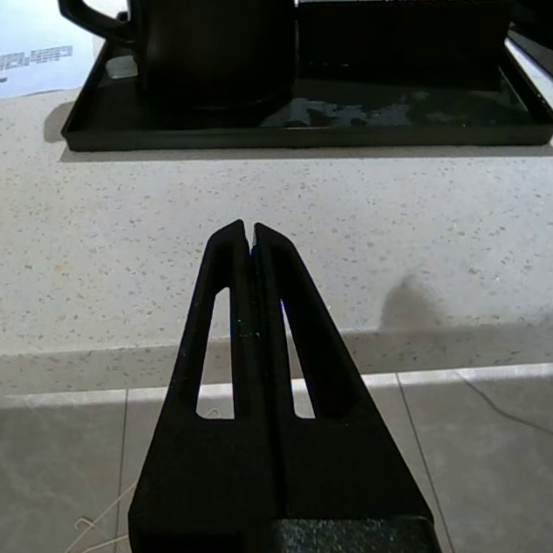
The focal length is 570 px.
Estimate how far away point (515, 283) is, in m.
0.309
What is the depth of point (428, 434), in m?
1.132
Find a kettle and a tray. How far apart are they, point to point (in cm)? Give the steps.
Kettle: pixel (209, 28), depth ≈ 41.1 cm
Tray: pixel (341, 113), depth ≈ 43.8 cm
Difference across the image ≈ 11.6 cm
Depth difference = 43.8 − 41.1 = 2.7 cm
Total distance = √(difference across the image² + depth difference²) = √(11.6² + 2.7²) = 11.9 cm
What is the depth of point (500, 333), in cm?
29.5
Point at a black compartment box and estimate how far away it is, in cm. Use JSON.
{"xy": [376, 28], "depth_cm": 45.9}
